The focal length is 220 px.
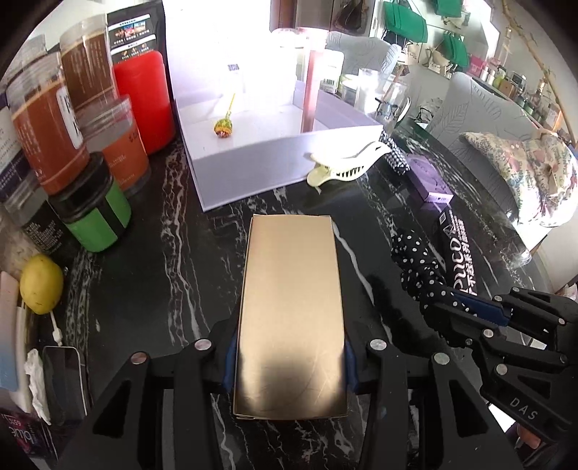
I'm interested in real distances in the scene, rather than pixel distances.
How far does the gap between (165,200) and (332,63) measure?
507 millimetres

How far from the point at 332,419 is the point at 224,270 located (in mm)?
137

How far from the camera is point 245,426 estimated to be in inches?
4.14

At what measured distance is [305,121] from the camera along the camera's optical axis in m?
0.256

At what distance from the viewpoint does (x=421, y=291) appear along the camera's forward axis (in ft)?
0.421

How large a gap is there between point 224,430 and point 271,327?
9.4 cm

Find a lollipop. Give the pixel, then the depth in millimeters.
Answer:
(224, 127), 263 millimeters

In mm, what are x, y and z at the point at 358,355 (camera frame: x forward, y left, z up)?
(75, -27, -42)

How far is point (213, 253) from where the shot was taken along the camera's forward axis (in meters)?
0.178

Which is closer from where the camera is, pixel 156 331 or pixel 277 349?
pixel 277 349

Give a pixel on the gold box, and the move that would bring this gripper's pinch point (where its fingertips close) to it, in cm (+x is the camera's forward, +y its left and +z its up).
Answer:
[293, 307], offset (-3.9, -0.2, 0.8)

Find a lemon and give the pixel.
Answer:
[42,284]

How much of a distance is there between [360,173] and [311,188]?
0.215 feet

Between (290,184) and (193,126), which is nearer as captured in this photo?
(290,184)

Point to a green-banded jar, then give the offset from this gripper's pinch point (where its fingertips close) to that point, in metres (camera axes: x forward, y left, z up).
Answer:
(98,213), offset (0.009, 0.166, 0.062)

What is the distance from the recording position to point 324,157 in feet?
0.718

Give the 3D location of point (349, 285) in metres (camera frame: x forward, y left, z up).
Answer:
(0.169, -0.049, -0.032)

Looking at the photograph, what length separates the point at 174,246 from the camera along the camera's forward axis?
17.9cm

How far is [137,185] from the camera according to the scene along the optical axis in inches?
8.36

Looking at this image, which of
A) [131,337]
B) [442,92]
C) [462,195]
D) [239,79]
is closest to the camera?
[131,337]

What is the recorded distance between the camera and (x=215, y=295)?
0.157 m
